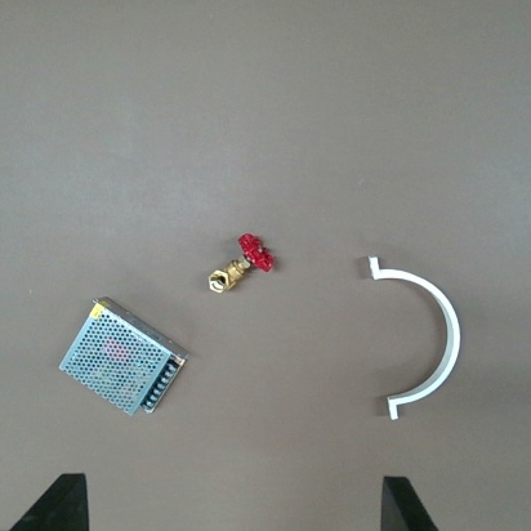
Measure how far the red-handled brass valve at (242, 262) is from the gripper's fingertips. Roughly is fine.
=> ~44 centimeters
